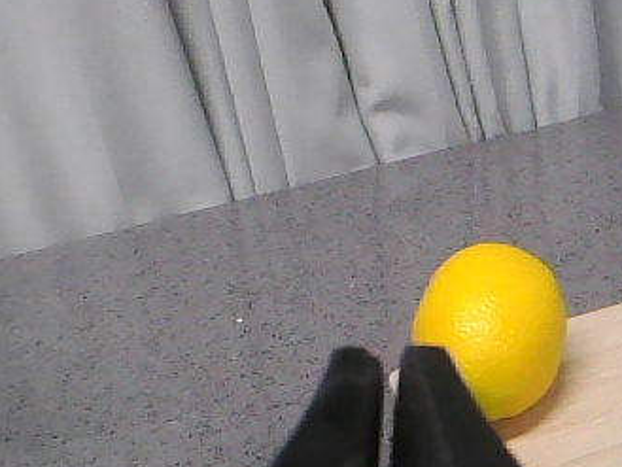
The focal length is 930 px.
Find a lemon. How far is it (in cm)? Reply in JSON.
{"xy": [492, 307], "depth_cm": 38.6}
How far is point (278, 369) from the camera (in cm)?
51.1
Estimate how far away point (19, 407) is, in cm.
51.9
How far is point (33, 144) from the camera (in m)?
0.720
